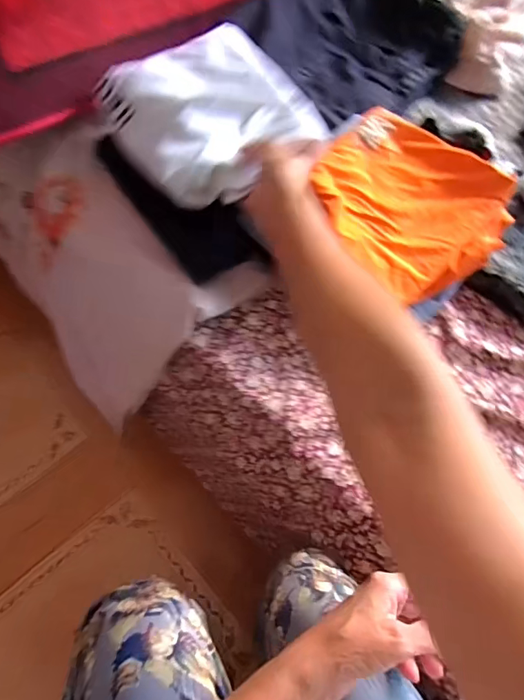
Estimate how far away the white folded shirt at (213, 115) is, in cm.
50.7
